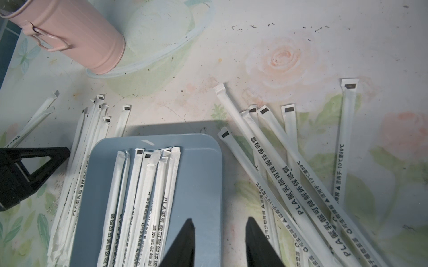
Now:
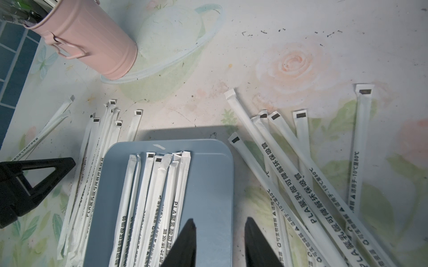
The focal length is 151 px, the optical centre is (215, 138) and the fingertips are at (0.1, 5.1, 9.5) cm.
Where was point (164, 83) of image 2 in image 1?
[153, 78]
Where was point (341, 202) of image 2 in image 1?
[327, 194]
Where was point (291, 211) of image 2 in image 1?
[279, 204]
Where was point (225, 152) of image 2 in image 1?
[215, 147]
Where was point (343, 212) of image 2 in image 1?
[328, 203]
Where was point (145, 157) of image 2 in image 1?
[134, 154]
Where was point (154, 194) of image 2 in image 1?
[143, 190]
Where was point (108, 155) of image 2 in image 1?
[94, 152]
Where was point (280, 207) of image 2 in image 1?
[269, 200]
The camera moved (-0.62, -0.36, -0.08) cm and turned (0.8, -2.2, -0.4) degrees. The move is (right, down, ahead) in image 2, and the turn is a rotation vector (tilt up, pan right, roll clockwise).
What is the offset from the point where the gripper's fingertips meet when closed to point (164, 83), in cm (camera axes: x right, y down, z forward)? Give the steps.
Match in image 1: (153, 78)
Lens distortion: small
Without the rotation = (153, 78) rotated by (-0.8, 2.2, 0.4) degrees = (160, 81)
Shift in x = 160 - 164 = -4 px, too small to triangulate
Depth ~ 26.8 cm
Right of the camera ~ -9.2 cm
Down from the camera ~ -9.1 cm
Offset = (right, down, depth) - fingertips = (-9.2, -9.1, 26.8) - (0.1, 5.1, 9.5) = (-9.3, -14.2, 17.3) cm
Between the fingers? no
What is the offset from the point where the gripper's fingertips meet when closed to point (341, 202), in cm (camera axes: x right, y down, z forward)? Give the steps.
Match in image 1: (327, 194)
Lens distortion: small
Without the rotation = (327, 194) rotated by (-0.8, 2.2, 0.4) degrees = (336, 199)
Shift in x = 336 - 341 = -5 px, too small to triangulate
Depth ~ 15.0 cm
Right of the camera ~ 12.5 cm
Down from the camera ~ 6.0 cm
Offset = (right, down, depth) - fingertips = (12.5, 6.0, 15.0) - (0.1, 5.1, 9.5) = (12.4, 0.9, 5.5) cm
Between the fingers? no
